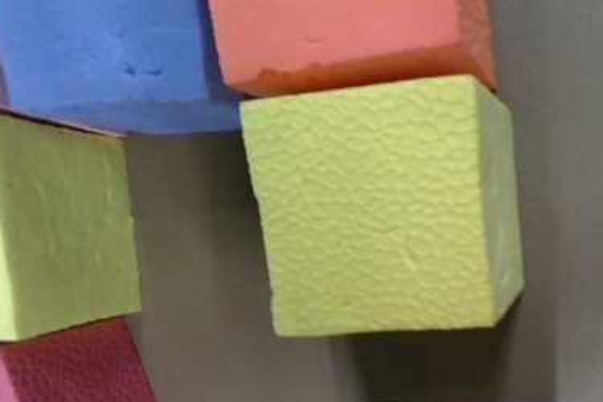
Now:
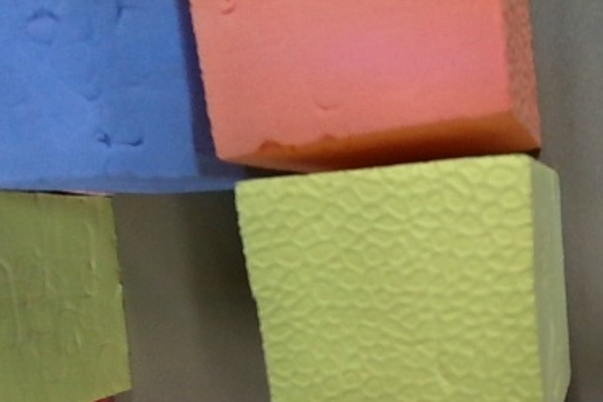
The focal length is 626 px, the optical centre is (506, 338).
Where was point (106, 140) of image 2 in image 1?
[131, 71]
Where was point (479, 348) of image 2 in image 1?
[437, 232]
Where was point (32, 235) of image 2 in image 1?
[60, 164]
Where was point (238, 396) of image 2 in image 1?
[237, 314]
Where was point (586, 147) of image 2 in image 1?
[533, 88]
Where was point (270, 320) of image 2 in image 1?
[270, 216]
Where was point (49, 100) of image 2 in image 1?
[82, 38]
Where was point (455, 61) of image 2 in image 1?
[415, 2]
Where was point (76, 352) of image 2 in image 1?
[96, 271]
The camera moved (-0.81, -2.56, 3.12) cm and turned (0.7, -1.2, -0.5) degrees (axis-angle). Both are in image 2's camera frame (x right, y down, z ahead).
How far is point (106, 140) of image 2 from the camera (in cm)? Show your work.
In image 1: (131, 71)
Lens distortion: small
Corrected for the turn = (131, 71) rotated by (-0.7, 1.2, 0.5) degrees = (153, 80)
Disparity in y = 80 − 140 = -60 px
Pixels from centre = 80 − 338 = -258 px
Depth = (focal length × move down − pixels from centre × move ahead) / disparity = (626 × (-2.56) − (-258) × 3.12) / (-60) = (-1602.56 − (-804.96)) / (-60) = -797.6 / (-60) = 13.3 cm
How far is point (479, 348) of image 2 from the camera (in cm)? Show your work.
In image 1: (437, 232)
Lens distortion: small
Corrected for the turn = (437, 232) rotated by (-0.7, 1.2, 0.5) degrees = (451, 240)
Disparity in y = 240 − 348 = -108 px
Pixels from centre = 240 − 338 = -98 px
Depth = (focal length × move down − pixels from centre × move ahead) / disparity = (626 × (-2.56) − (-98) × 3.12) / (-108) = (-1602.56 − (-305.76)) / (-108) = -1296.8 / (-108) = 12.0 cm
